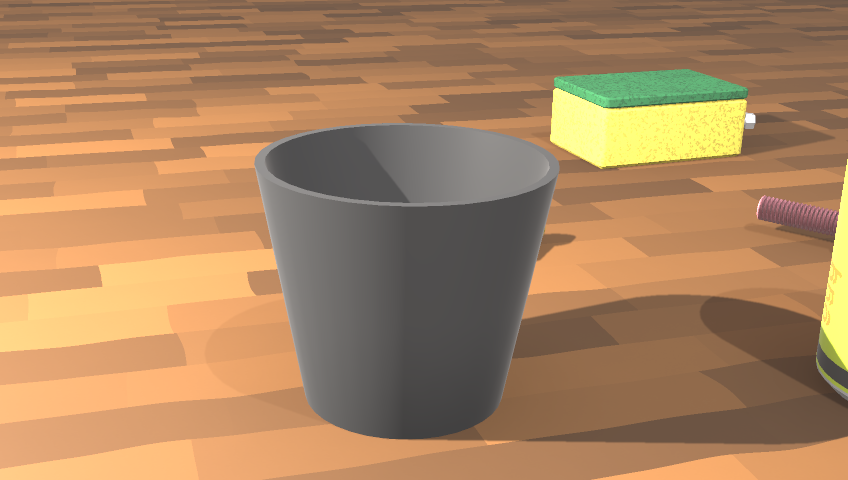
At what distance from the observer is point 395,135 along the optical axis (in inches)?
14.27

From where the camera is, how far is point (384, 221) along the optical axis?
11.11 inches

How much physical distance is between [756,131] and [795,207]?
0.212 metres

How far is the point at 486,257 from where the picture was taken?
29.5 cm

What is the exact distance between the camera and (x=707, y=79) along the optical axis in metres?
0.637

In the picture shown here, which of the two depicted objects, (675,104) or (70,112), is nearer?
(675,104)

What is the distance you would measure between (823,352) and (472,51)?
2.063ft

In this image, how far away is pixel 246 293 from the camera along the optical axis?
0.421 meters

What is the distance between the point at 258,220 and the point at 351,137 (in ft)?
0.514

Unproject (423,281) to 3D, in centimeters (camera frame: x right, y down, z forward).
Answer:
(0.0, 1.1, 29.1)

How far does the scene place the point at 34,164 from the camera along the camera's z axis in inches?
22.96

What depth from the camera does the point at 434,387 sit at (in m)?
0.311

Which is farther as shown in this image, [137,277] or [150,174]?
[150,174]

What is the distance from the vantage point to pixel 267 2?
3.981ft

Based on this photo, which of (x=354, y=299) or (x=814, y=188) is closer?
(x=354, y=299)

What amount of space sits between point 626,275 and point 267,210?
0.190m

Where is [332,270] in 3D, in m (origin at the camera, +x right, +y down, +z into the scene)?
(-0.025, 0.008, 0.295)
